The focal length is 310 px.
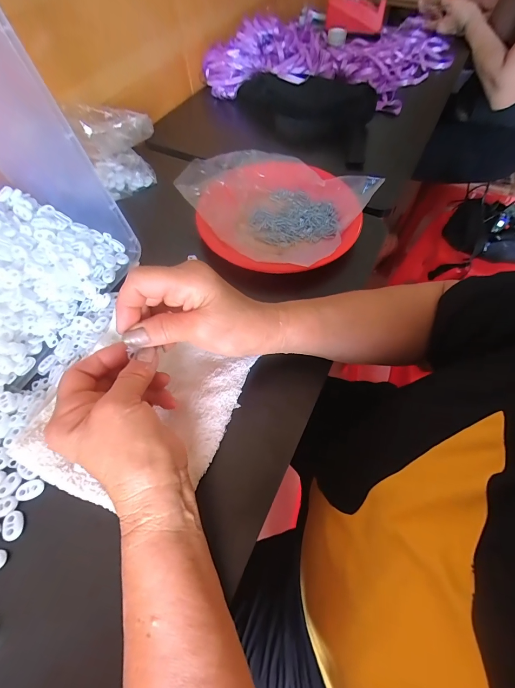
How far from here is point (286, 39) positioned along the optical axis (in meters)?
0.574

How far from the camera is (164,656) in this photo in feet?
0.570

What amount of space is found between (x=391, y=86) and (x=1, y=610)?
101.5 centimetres

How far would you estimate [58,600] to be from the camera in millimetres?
265

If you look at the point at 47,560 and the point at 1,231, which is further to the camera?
the point at 1,231

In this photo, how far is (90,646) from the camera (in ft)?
0.874

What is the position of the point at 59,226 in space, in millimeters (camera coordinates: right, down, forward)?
(-253, -150, 393)

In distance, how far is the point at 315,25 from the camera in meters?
0.879

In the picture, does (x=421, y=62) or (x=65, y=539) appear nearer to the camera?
(x=65, y=539)

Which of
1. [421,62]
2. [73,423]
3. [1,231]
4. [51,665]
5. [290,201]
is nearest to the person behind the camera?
[73,423]

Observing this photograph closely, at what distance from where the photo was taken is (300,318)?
0.896 feet

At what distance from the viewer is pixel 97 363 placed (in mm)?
242

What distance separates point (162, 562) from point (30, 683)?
19.1cm

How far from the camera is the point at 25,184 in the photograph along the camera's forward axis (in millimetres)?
384

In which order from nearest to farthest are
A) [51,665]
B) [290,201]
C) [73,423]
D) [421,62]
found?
[73,423]
[51,665]
[290,201]
[421,62]

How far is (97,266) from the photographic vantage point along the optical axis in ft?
1.291

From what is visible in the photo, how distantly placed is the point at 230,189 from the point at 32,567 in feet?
1.603

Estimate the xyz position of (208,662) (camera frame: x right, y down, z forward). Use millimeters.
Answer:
(-29, 186, 181)

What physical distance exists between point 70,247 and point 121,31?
1.712ft

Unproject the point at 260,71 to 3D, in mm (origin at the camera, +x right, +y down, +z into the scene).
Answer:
(6, -534, 604)

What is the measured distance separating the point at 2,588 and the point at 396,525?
31.8 centimetres

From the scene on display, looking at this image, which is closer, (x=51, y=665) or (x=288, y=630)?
(x=51, y=665)

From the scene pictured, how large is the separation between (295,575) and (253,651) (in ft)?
0.313
